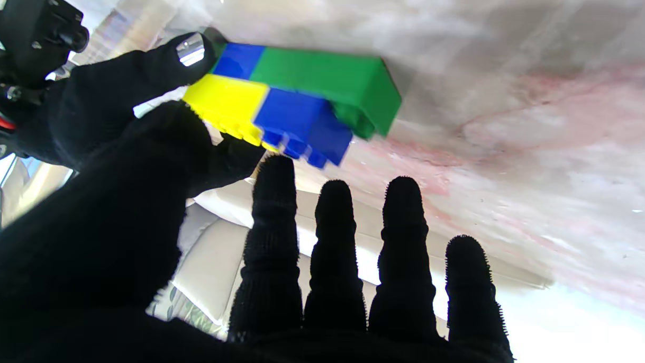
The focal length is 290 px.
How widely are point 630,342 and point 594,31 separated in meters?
0.48

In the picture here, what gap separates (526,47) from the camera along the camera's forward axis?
0.248ft

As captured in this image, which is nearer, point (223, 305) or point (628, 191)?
point (628, 191)

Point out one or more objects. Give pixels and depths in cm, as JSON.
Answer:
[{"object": "bricks", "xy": [299, 101], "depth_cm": 11.3}]

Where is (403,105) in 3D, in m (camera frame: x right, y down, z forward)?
(0.038, -0.035, 0.133)

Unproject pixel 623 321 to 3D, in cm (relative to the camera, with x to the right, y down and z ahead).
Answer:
(38.0, 17.7, 35.3)

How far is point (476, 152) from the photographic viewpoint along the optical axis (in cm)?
14.3

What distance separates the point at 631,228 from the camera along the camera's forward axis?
0.14 m

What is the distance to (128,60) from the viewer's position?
144 mm

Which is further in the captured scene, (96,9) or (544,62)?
(96,9)

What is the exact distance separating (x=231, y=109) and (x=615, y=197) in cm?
17.3

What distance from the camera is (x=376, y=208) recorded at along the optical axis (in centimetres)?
55.8

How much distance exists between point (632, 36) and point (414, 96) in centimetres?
6.7

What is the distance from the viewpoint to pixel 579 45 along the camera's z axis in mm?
68

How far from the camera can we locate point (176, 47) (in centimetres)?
14.2

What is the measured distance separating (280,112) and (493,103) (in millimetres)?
79

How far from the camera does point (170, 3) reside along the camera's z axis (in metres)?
0.14

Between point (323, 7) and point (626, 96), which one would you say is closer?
point (626, 96)
